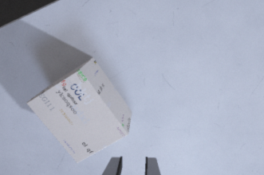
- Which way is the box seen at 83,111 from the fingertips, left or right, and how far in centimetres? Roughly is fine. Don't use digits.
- six centimetres left
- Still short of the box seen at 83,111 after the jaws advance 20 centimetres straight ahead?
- no
